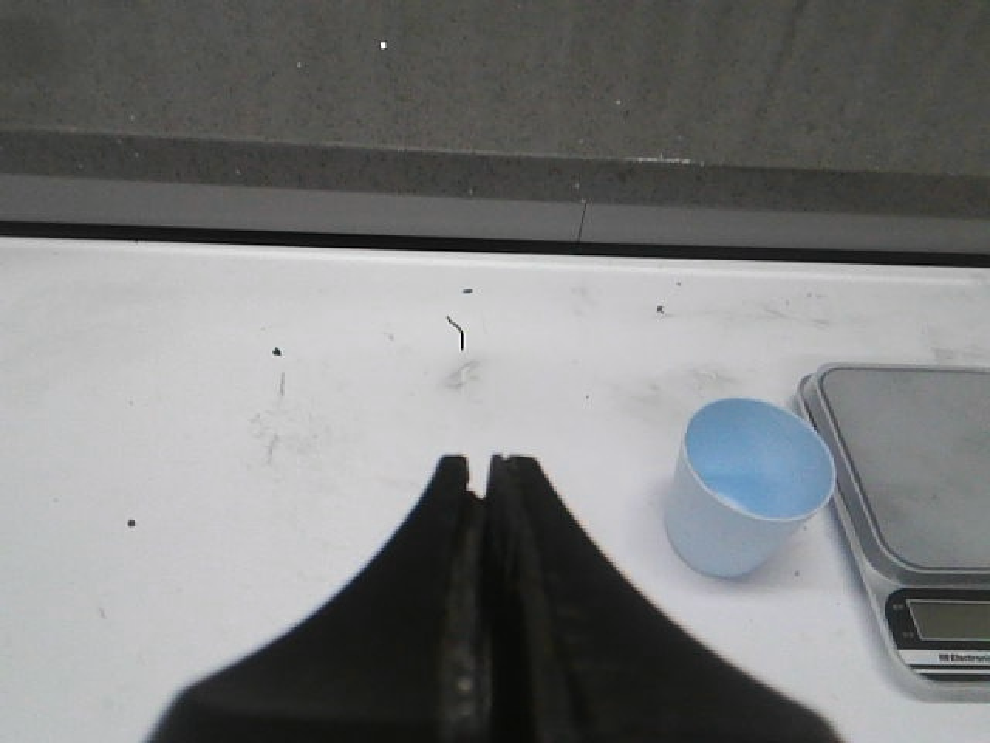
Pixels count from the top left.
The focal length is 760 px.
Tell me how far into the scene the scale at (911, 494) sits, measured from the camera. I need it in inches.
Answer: 17.0 inches.
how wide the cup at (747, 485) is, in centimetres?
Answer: 10.0 centimetres.
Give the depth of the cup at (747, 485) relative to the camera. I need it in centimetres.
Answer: 45.0 centimetres.
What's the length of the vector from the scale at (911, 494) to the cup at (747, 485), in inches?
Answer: 3.4 inches.
